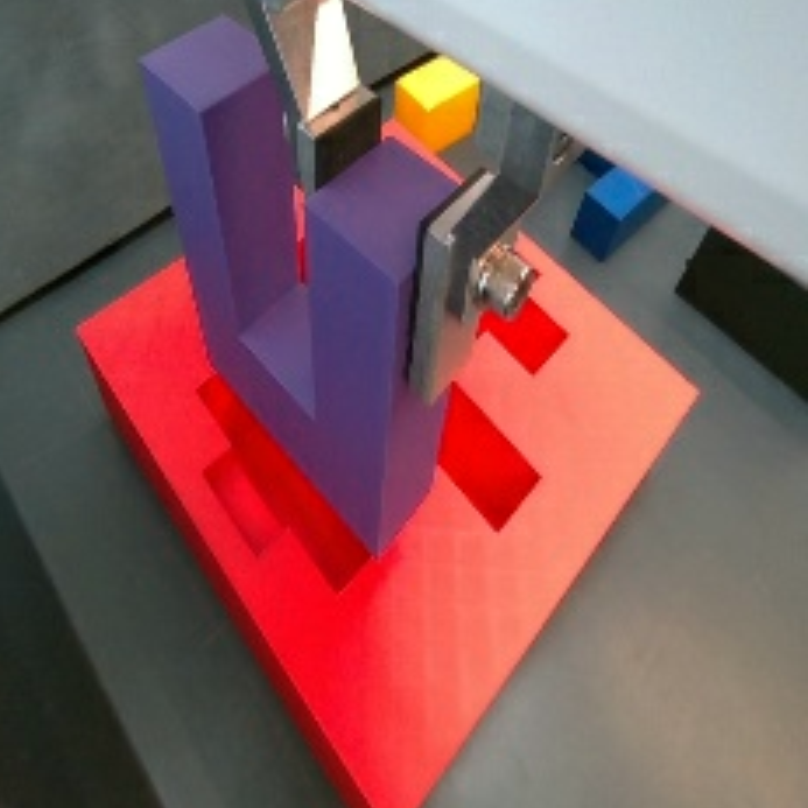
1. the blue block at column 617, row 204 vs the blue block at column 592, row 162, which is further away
the blue block at column 592, row 162
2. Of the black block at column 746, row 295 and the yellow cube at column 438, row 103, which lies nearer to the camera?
the black block
